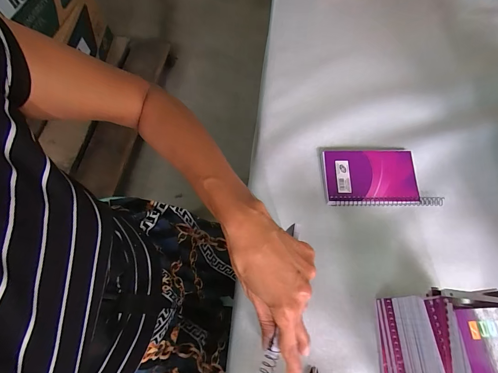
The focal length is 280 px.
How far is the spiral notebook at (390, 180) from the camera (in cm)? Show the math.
Endpoints: (325, 197), (443, 197)
Actual span: about 17.3 cm
Span in the image = 443 - 325 = 118 px
Distance = focal length * actual span / span in the image = 280 * 17.3 / 118 = 41.1 cm
